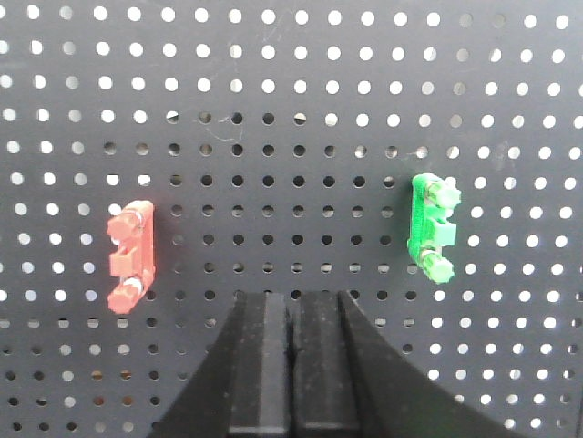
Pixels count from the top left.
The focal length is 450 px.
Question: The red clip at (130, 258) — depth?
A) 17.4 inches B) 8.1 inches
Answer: B)

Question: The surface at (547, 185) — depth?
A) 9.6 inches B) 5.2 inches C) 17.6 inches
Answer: A)

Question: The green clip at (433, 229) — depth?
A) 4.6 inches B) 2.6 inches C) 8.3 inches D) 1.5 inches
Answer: C)

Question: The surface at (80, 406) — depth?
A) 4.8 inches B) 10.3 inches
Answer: B)

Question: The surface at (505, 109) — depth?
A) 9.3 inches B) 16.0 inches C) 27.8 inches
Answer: A)

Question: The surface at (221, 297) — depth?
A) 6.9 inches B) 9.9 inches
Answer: B)

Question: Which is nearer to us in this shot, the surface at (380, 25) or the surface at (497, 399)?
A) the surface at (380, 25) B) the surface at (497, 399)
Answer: A)

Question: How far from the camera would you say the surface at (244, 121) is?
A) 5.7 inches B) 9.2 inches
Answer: B)

